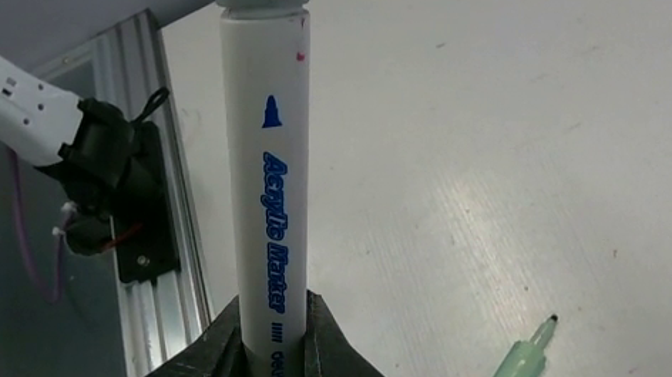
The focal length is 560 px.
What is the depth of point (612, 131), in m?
0.494
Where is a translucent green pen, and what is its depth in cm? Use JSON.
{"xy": [520, 369], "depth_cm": 43.7}
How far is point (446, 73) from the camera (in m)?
0.575
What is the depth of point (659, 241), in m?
0.448
